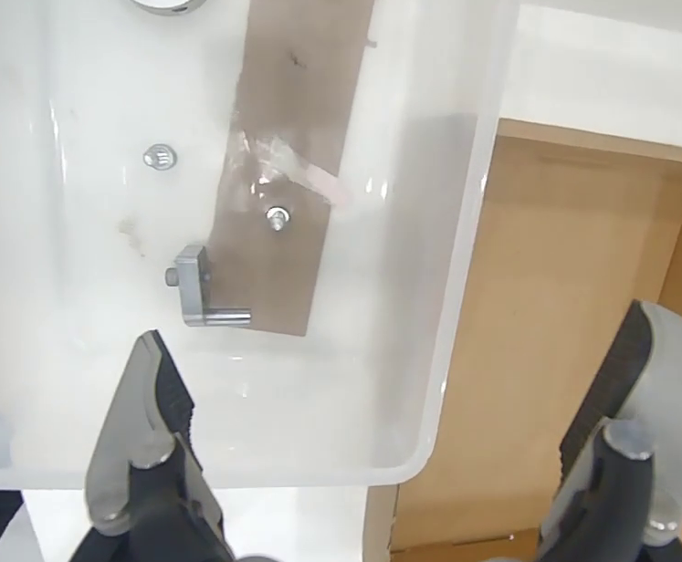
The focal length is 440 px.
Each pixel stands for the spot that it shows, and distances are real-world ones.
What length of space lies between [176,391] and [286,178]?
156mm

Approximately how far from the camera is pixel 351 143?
0.792 ft

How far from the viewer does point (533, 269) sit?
278 mm

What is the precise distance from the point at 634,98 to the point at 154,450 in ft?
1.022

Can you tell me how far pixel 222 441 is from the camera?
285 millimetres

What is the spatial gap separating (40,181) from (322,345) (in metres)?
0.173

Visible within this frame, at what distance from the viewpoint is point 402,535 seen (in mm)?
328

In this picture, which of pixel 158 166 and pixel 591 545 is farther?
pixel 158 166

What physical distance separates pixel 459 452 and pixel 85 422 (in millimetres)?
253

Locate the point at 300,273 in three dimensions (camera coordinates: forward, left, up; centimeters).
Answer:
(25.9, 2.0, 0.4)

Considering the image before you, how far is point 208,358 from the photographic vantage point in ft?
0.872

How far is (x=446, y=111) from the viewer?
20.0 centimetres

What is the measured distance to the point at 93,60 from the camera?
21.2 centimetres

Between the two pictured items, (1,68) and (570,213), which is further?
(570,213)

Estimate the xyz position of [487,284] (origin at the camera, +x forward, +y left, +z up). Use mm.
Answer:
(275, -97, -2)

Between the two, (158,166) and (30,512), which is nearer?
(158,166)

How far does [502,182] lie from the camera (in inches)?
10.08

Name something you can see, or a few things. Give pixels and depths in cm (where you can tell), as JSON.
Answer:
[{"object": "brown strip", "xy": [304, 74], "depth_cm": 22.7}, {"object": "clear plastic bin", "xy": [478, 119]}, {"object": "L-shaped bracket", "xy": [198, 290], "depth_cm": 24.4}, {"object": "small nut", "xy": [160, 158], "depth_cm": 22.9}, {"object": "small bolt", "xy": [278, 214], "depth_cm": 24.6}]
